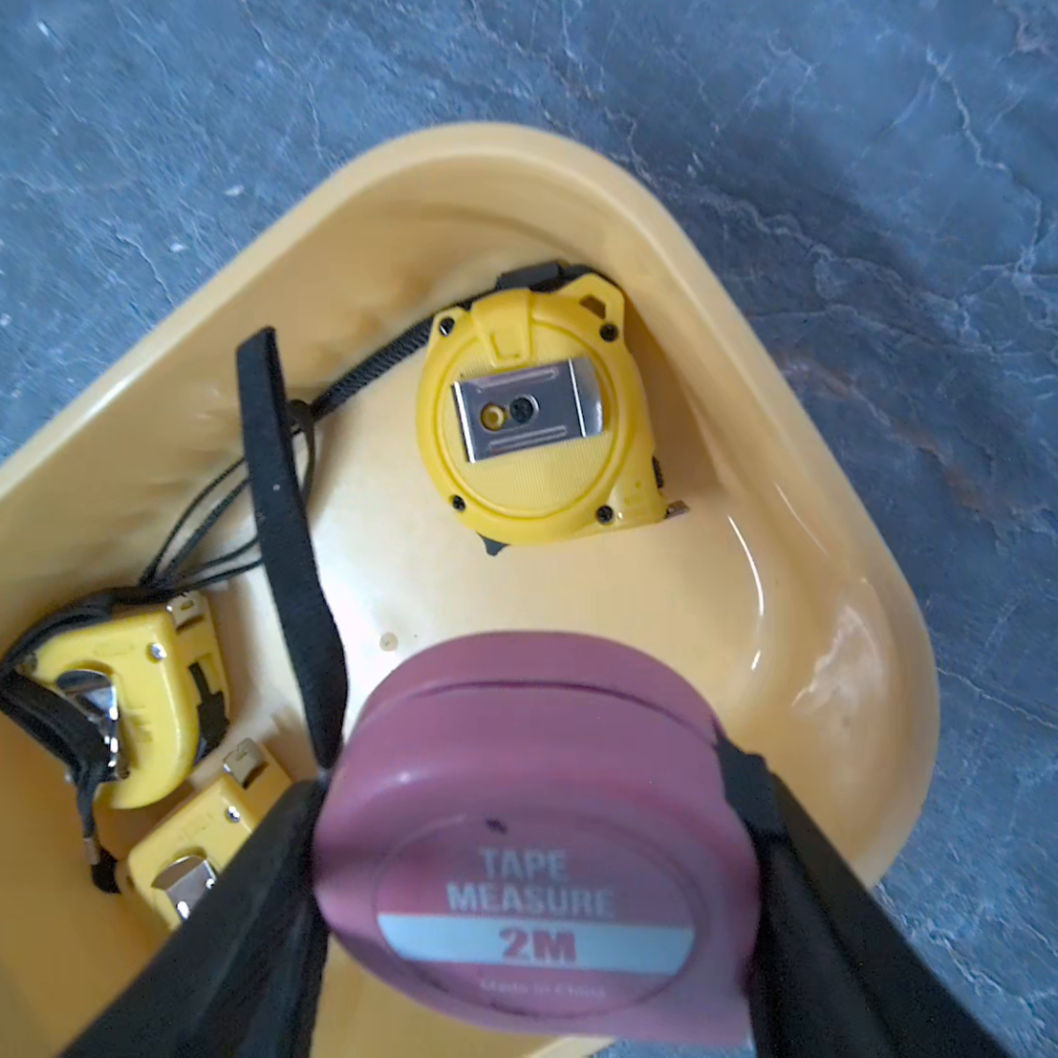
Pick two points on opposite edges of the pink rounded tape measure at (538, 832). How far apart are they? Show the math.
Real span ≈ 4.9 cm
Edges: (319, 818), (751, 846)
Apparent span = √((751 - 319)² + (846 - 818)²) = 433 px
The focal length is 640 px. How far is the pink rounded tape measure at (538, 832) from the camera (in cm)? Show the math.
Depth = focal length × real span / apparent span = 640 × 4.9 / 433 = 7.2 cm
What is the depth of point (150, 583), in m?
0.197
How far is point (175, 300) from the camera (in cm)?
20.2
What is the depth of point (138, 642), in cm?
18.5
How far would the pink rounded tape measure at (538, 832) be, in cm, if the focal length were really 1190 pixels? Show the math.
Depth = focal length × real span / apparent span = 1190 × 4.9 / 433 = 13.5 cm
